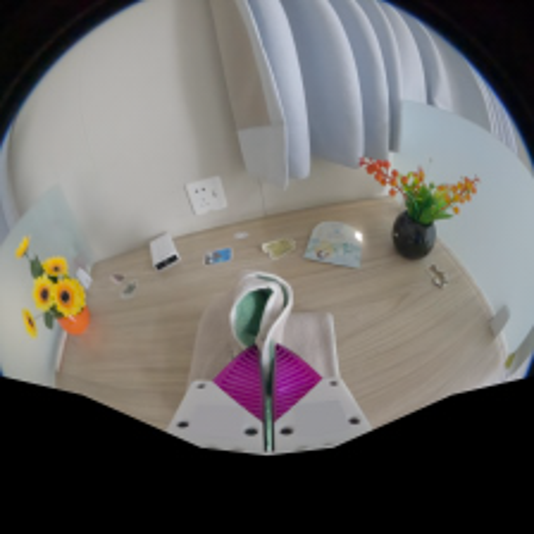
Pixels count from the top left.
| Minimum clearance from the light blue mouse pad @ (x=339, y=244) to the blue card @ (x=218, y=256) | 158 millimeters |
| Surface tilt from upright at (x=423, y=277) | 90° |
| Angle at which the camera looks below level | 44° |
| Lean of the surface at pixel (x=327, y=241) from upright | 89° |
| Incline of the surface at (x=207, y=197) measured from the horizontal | 90° |
